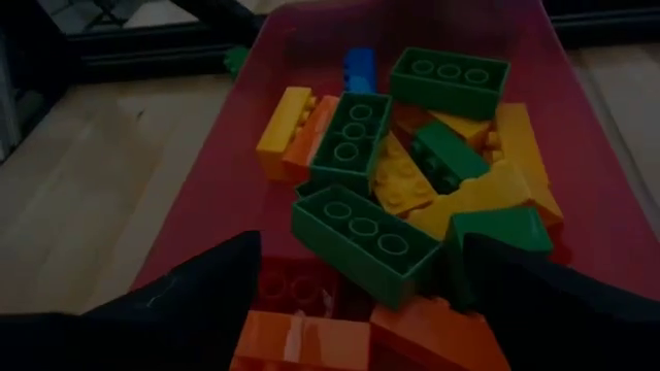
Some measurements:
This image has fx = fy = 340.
I need the distance from the fingertips to the red tray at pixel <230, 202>. [millimetres]
Answer: ~101 mm
How far are the tips of the gripper jaws from the green brick at pixel <450, 82>? [millimetres]
Answer: ~130 mm
